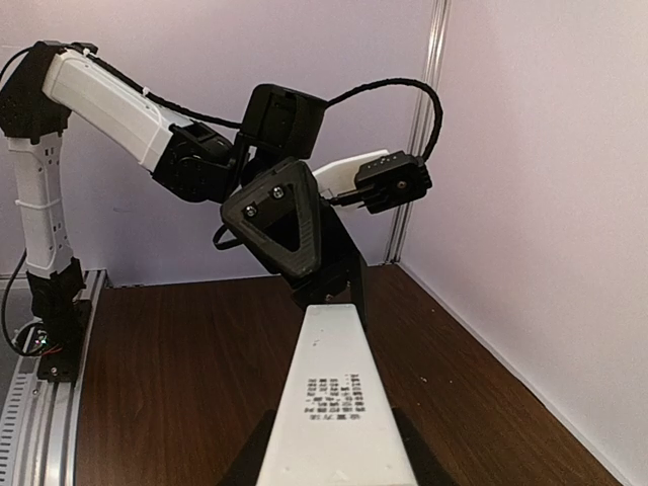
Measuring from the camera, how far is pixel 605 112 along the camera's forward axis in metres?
0.389

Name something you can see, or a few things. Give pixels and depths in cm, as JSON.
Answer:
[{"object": "bar", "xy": [334, 375], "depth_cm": 9.5}]

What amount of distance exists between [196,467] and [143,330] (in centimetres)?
27.2

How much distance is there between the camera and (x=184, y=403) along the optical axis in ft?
1.339

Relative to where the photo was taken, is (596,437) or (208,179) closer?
(208,179)

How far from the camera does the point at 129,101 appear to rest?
275 millimetres

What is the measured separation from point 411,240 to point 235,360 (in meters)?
0.552

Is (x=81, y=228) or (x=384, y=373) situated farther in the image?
(x=81, y=228)

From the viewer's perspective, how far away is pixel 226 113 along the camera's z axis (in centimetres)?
61.1

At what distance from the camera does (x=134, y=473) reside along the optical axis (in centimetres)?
29.3

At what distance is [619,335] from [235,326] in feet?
2.101

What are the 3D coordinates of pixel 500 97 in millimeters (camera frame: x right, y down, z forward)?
(338, -281, 579)

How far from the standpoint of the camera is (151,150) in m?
0.288

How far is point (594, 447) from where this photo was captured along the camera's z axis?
37.4cm

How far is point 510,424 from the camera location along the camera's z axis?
43.2 cm

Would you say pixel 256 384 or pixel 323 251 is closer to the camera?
pixel 323 251

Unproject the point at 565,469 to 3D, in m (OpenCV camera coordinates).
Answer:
(0.351, 0.339, 0.346)

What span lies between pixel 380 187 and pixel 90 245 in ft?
2.130
